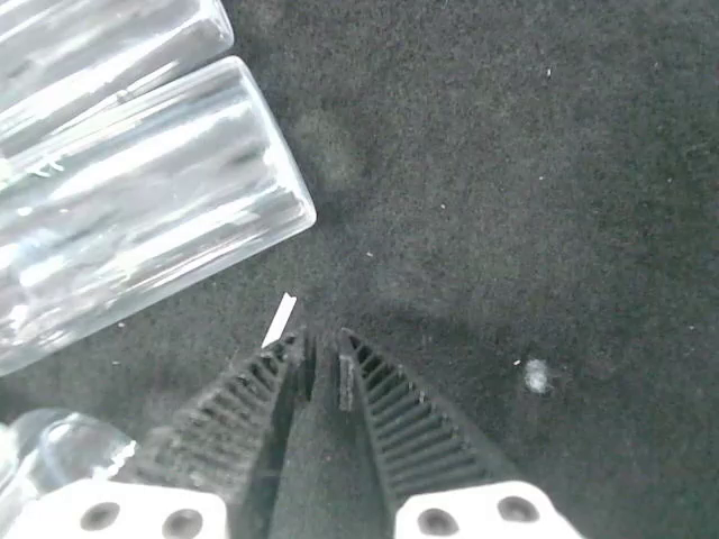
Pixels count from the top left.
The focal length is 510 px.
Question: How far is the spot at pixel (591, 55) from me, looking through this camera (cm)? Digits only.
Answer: 14.3

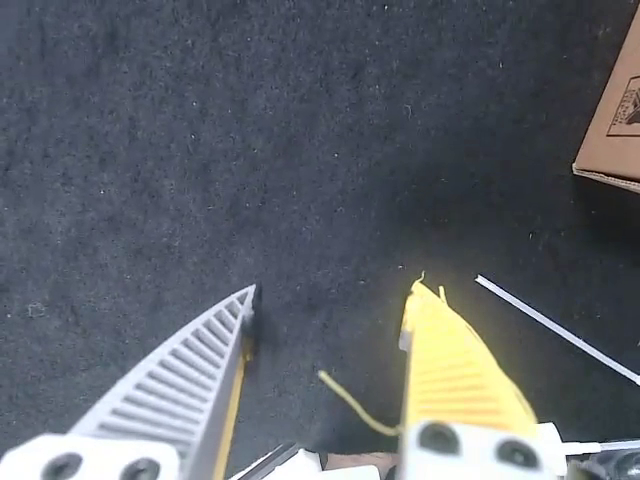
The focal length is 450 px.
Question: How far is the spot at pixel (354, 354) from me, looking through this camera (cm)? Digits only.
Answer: 21.5

